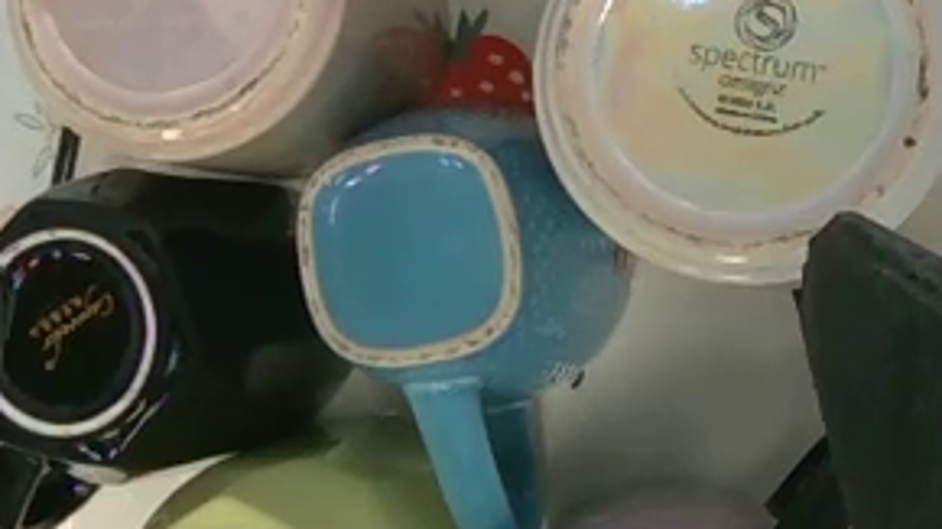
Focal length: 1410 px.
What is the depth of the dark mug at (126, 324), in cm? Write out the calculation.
Real size ≈ 7.0 cm
Edges: (82, 179), (169, 464)
Size in the image = sqrt((169 - 82)^2 + (464 - 179)^2) = 298 px
Distance = focal length * real size / size in the image = 1410 * 7.0 / 298 = 33.1 cm
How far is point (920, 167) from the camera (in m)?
0.27
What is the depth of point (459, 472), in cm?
33.0
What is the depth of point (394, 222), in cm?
31.2
